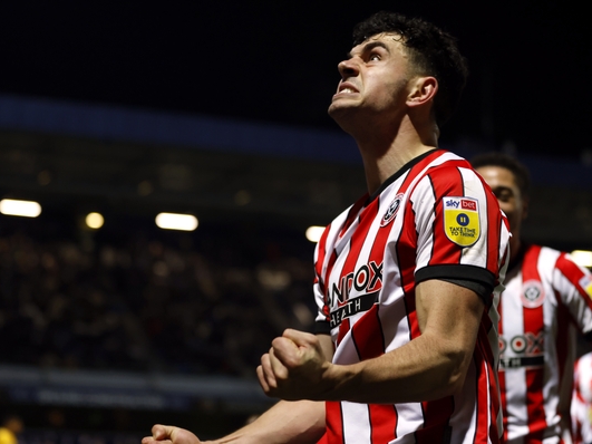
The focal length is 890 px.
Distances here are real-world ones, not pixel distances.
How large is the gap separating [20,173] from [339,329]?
53.8 ft

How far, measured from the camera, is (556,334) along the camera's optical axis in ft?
13.3

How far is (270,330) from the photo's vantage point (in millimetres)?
19572

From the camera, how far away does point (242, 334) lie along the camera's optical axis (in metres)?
19.4

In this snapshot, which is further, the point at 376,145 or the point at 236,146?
the point at 236,146

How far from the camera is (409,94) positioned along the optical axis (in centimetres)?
259

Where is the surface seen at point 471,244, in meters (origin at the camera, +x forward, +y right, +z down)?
(2.12, 0.42, 0.05)

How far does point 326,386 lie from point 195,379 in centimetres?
1613

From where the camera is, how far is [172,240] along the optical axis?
70.7ft

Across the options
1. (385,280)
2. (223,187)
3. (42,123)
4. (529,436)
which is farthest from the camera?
(223,187)

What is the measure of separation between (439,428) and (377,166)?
80 cm

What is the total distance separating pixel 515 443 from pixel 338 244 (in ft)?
5.42

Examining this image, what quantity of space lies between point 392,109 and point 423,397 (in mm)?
953

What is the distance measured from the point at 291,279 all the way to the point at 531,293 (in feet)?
57.2

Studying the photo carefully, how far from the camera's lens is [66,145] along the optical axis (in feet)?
54.9

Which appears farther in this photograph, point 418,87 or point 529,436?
point 529,436

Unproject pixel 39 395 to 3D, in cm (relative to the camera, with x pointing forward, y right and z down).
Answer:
(1583, -453, 307)

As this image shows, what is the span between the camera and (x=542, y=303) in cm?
402

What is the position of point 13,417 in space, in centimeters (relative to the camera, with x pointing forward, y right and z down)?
(1523, -480, 333)

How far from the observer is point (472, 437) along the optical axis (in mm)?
2213

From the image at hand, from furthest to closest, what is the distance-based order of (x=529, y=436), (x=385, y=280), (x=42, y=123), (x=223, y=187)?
1. (x=223, y=187)
2. (x=42, y=123)
3. (x=529, y=436)
4. (x=385, y=280)

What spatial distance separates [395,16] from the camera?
2.74 meters

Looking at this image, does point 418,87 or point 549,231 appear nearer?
point 418,87
